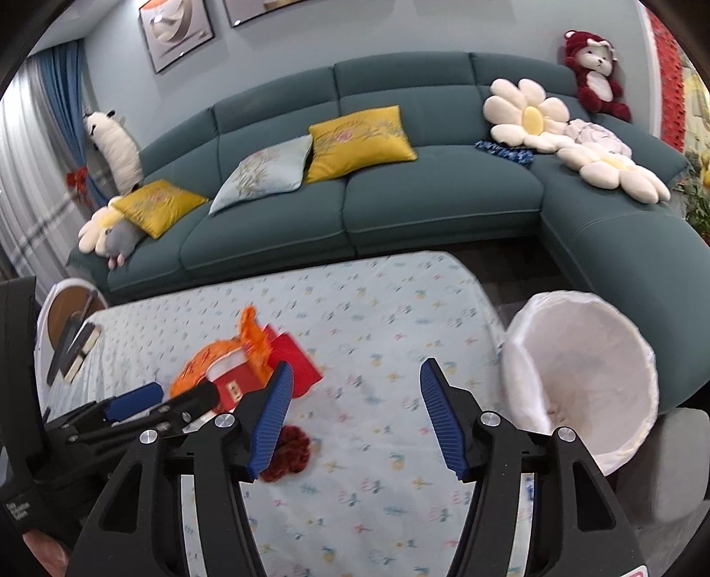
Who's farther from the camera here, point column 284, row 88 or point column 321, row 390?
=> Point column 284, row 88.
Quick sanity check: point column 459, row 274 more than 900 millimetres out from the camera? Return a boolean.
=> False
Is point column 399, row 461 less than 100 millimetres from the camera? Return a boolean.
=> False
